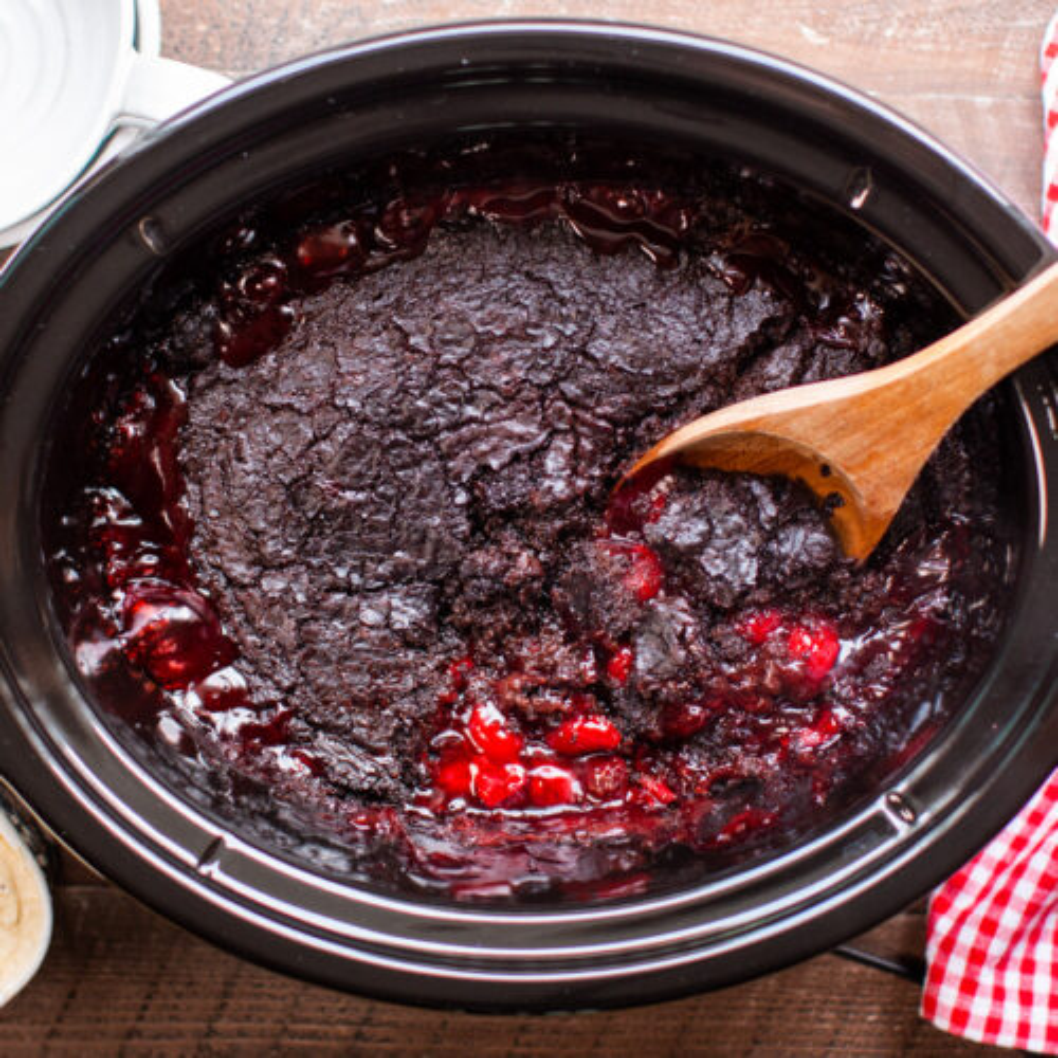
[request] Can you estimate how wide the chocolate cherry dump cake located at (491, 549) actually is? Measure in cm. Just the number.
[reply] 26.0
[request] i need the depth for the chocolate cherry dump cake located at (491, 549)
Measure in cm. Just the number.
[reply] 43.3
